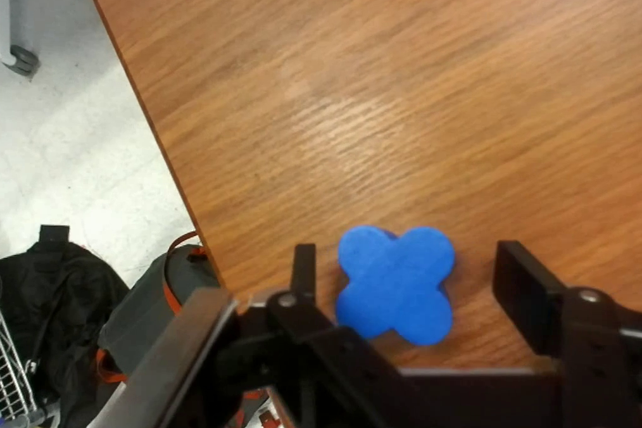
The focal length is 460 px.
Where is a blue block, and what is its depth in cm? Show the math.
Location: (397, 268)
Opposite edges: (349, 283), (442, 286)
Apparent size = sqrt((442 - 349)^2 + (286 - 283)^2) = 93 px
Actual size ≈ 3.4 cm
Depth = focal length * actual size / apparent size = 460 * 3.4 / 93 = 16.8 cm
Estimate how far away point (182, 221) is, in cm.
101.2
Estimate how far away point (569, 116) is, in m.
0.173
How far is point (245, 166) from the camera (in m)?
0.202
